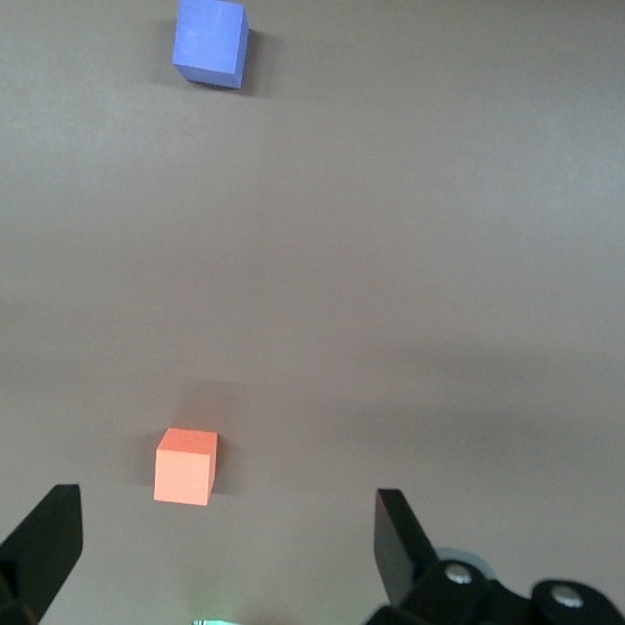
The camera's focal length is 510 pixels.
Query: Estimate the width of the orange block at (x=186, y=455): is it above 30mm?
Result: Yes
Query: Horizontal centring check: should the orange block at (x=186, y=455) move left or right, with the camera held still?
Result: Right
Query: Where the blue block at (x=212, y=26) currently is, that's where the orange block at (x=186, y=455) should go; what's the move in the camera's left/right, up/down and forward/back directions?
Result: Right 38mm, then up 420mm, then back 95mm
